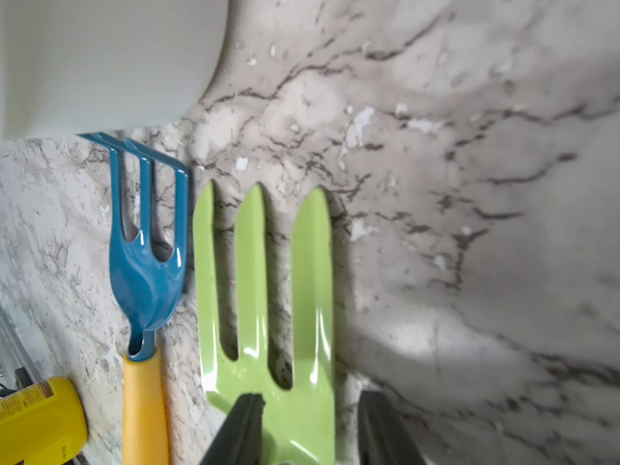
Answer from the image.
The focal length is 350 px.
range to point (238, 217) ... 120 mm
point (493, 370) camera distance ... 79 mm
point (118, 181) camera range ... 173 mm
viewer distance to point (583, 443) ... 71 mm
closer one (point (543, 120), point (6, 408)) ... point (543, 120)
point (495, 132) camera range ... 70 mm
3D dist point (543, 120) to point (583, 443) ... 60 mm
